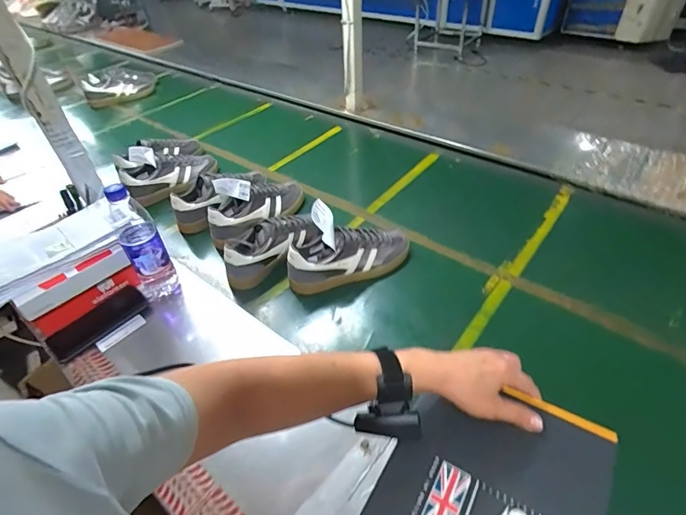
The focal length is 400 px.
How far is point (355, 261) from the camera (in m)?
0.760
